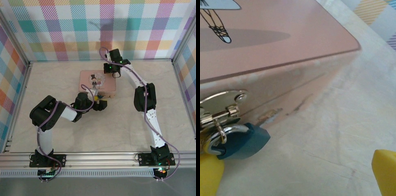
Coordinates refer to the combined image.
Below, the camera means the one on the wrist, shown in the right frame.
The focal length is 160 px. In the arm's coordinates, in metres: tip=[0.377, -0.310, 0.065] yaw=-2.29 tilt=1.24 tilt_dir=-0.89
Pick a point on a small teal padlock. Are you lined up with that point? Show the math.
Small teal padlock: at (241, 141)
Where the gripper would land, going straight down: (272, 179)
Gap right in the picture ≈ -0.033 m
Gap up in the picture ≈ 0.003 m
Picture right, in the arm's axes = (cos(yaw), sin(yaw)) = (cos(-2.29), sin(-2.29)) = (-0.659, -0.752)
Picture up, in the arm's axes = (-sin(yaw), cos(yaw)) = (0.752, -0.659)
Move = gap right × picture right + gap up × picture up = -0.033 × (-0.659, -0.752) + 0.003 × (0.752, -0.659) = (0.024, 0.023) m
Target = tip + move = (0.377, -0.310) + (0.024, 0.023) = (0.401, -0.287) m
Length of the move = √(0.024² + 0.023²) = 0.033 m
Lined up (within 0.02 m)? 0.033 ≥ 0.02, so no
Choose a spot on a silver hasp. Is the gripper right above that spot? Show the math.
Silver hasp: at (216, 112)
Where the gripper would land, going straight down: (272, 179)
Gap right in the picture ≈ -0.047 m
Gap up in the picture ≈ 0.001 m
Picture right, in the arm's axes = (cos(yaw), sin(yaw)) = (cos(-2.29), sin(-2.29)) = (-0.659, -0.752)
Picture up, in the arm's axes = (-sin(yaw), cos(yaw)) = (0.752, -0.659)
Move = gap right × picture right + gap up × picture up = -0.047 × (-0.659, -0.752) + 0.001 × (0.752, -0.659) = (0.032, 0.035) m
Target = tip + move = (0.377, -0.310) + (0.032, 0.035) = (0.409, -0.275) m
Length of the move = √(0.032² + 0.035²) = 0.047 m
Lined up (within 0.02 m)? 0.047 ≥ 0.02, so no
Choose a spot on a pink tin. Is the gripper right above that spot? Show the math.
Pink tin: at (261, 45)
Where the gripper would land, going straight down: (272, 179)
Gap right in the picture ≈ -0.038 m
Gap up in the picture ≈ 0.029 m
Picture right, in the arm's axes = (cos(yaw), sin(yaw)) = (cos(-2.29), sin(-2.29)) = (-0.659, -0.752)
Picture up, in the arm's axes = (-sin(yaw), cos(yaw)) = (0.752, -0.659)
Move = gap right × picture right + gap up × picture up = -0.038 × (-0.659, -0.752) + 0.029 × (0.752, -0.659) = (0.047, 0.009) m
Target = tip + move = (0.377, -0.310) + (0.047, 0.009) = (0.424, -0.301) m
Length of the move = √(0.047² + 0.009²) = 0.048 m
Lined up (within 0.02 m)? 0.048 ≥ 0.02, so no
